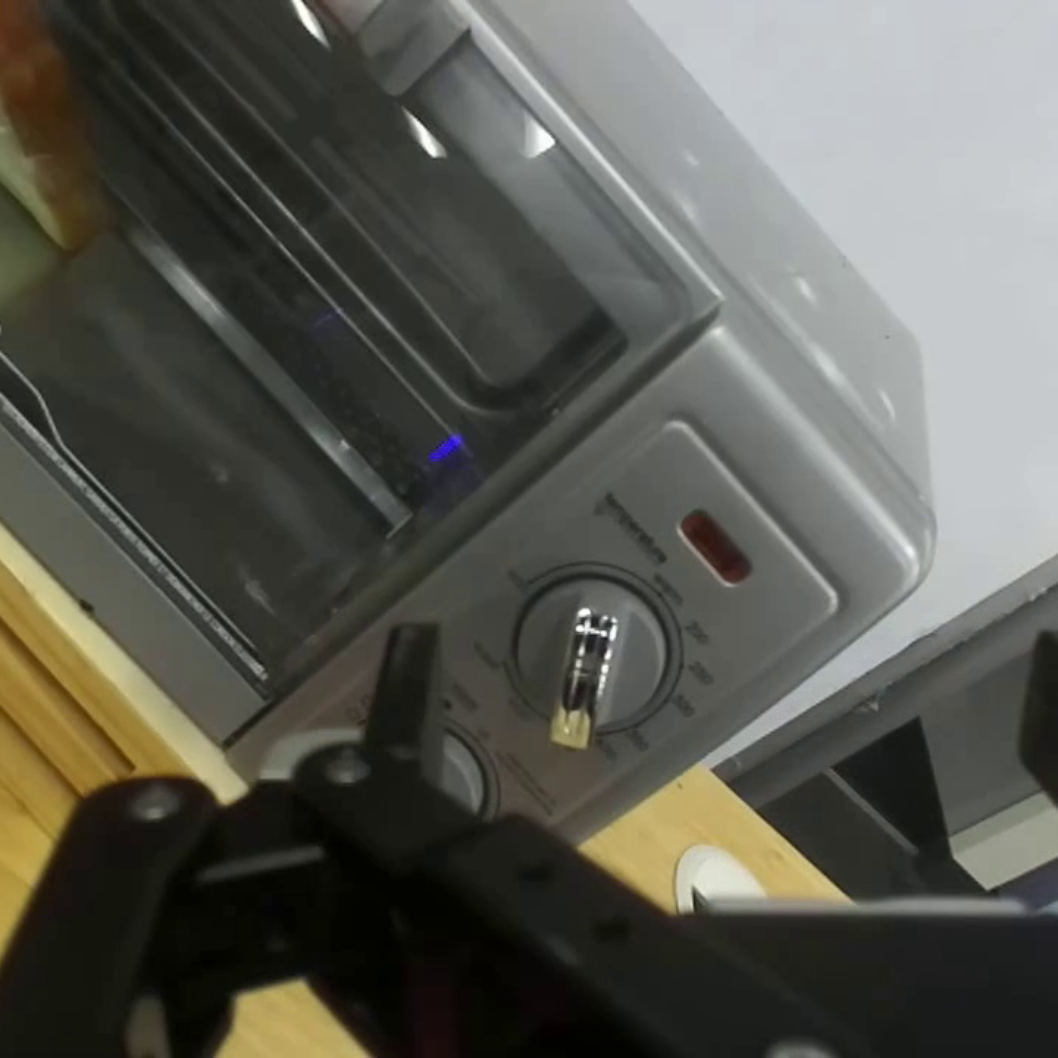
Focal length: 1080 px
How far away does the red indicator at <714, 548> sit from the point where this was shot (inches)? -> 9.9 in
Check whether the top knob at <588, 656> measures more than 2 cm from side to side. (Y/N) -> Y
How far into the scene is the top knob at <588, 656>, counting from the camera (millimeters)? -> 246 mm
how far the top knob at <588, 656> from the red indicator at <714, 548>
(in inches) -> 1.5 in
